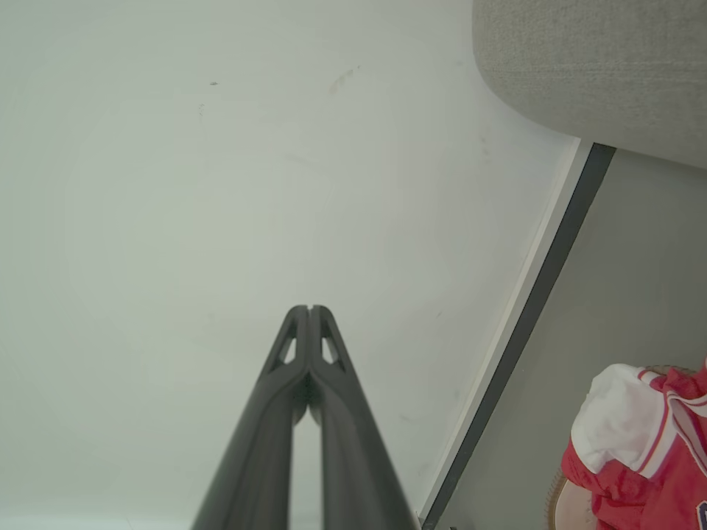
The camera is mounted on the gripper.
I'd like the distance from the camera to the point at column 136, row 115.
Roughly 46.3 cm
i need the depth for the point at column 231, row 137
Roughly 49.4 cm
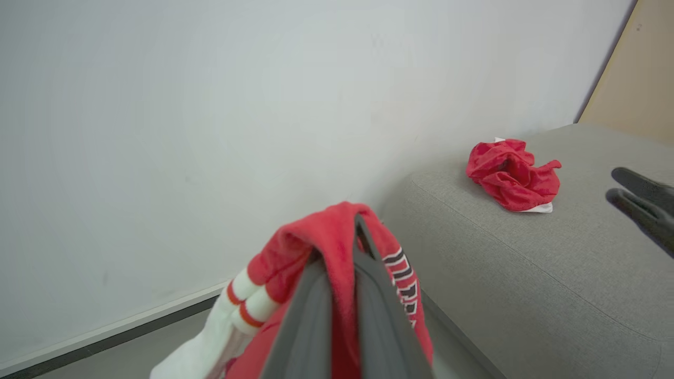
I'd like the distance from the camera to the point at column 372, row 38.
Roughly 53.7 cm
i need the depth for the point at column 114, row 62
Roughly 35.2 cm
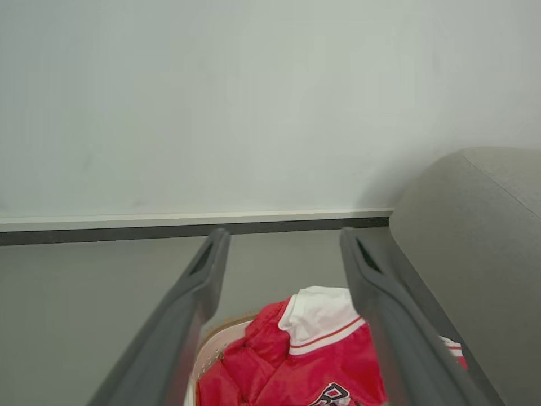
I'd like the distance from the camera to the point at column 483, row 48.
Roughly 52.7 cm
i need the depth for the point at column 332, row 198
Roughly 70.7 cm
